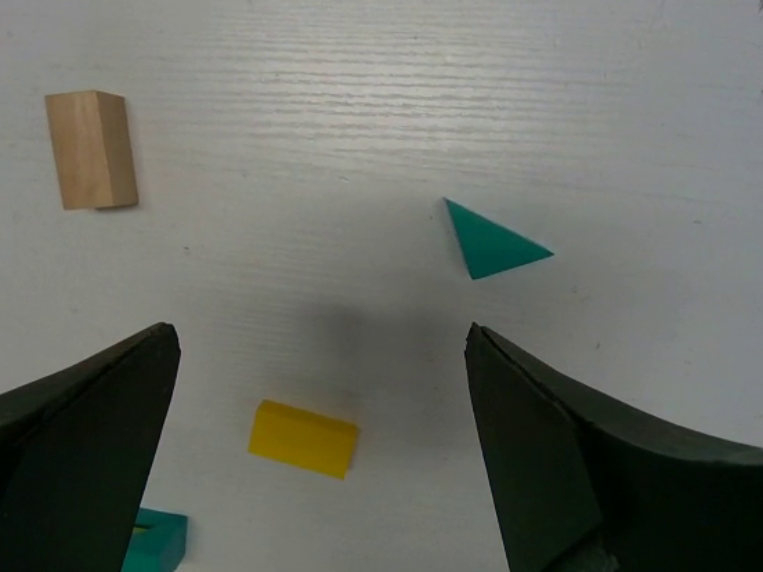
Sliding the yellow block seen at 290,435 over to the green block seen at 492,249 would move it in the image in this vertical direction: up.
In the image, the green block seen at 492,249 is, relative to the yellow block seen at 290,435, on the right.
